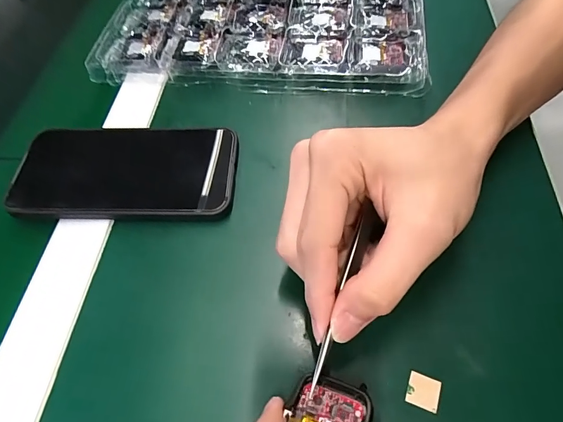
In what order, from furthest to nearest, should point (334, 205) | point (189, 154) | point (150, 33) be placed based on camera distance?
point (150, 33) → point (189, 154) → point (334, 205)

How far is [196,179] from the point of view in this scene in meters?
0.258

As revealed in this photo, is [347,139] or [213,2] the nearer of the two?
[347,139]

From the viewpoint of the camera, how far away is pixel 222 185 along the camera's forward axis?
263mm

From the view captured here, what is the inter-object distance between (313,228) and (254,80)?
0.181 meters

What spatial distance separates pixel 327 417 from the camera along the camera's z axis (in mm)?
173

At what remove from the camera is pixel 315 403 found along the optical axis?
0.581 ft

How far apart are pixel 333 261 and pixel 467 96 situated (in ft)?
0.447

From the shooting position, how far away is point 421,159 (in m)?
0.183

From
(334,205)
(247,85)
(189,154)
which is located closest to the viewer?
(334,205)

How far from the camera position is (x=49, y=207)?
9.78 inches

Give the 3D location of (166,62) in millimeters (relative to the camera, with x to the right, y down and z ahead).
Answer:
(-100, -129, 314)

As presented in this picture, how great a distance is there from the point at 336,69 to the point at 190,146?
0.130 m

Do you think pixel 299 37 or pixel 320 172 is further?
pixel 299 37

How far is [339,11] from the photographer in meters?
0.339

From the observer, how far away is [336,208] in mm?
170

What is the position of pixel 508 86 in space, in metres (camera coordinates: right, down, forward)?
(0.136, -0.075, 0.223)

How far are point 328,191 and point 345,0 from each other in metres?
0.255

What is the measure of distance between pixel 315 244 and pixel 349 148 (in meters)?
0.048

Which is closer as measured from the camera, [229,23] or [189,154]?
[189,154]

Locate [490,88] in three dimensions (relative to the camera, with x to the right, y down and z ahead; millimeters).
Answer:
(125, -74, 223)

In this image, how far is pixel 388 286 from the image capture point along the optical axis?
162 millimetres

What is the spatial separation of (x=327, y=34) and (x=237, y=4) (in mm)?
99
